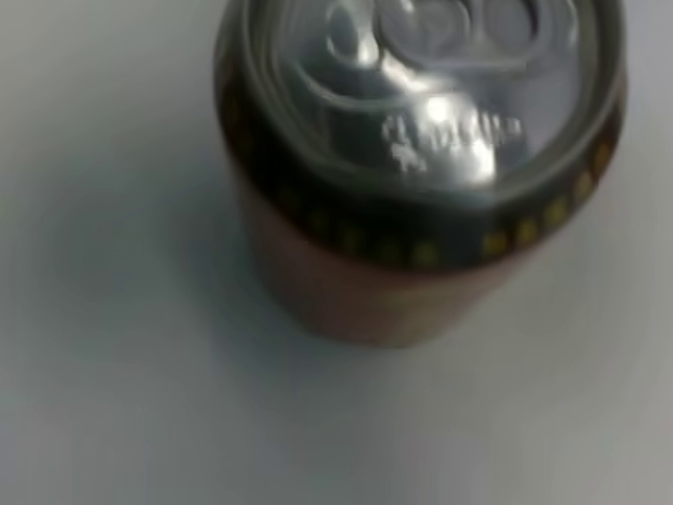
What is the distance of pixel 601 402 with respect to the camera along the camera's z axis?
235 mm

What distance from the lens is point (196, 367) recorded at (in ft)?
0.76

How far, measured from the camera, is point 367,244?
0.13 meters

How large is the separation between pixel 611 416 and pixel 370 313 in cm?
8.4

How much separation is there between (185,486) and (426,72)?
0.447 ft

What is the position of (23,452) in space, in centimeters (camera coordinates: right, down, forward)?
(-7.6, 4.8, 22.5)

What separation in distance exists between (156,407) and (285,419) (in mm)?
32

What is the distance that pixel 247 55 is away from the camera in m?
0.13

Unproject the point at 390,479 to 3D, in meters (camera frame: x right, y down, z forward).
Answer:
(0.013, 0.055, 0.228)

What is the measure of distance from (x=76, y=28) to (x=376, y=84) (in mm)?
150

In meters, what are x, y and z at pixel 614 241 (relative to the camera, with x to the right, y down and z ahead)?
(0.072, -0.003, 0.244)

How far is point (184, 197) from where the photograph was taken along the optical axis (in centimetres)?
24.1

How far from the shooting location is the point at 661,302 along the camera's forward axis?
0.791 ft

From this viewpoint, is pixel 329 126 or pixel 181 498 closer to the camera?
pixel 329 126

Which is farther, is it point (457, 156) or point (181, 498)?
point (181, 498)

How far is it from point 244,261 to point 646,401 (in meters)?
0.11

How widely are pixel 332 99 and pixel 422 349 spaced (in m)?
0.12

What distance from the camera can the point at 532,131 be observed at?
130 millimetres

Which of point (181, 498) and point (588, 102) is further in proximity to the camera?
point (181, 498)

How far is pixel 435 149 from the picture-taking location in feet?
0.42

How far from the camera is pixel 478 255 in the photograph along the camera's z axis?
133 millimetres
